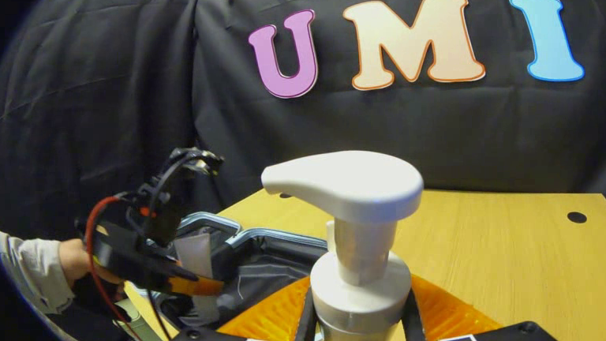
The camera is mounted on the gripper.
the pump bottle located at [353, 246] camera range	86 mm.
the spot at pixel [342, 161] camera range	91 mm.
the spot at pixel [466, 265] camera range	374 mm.
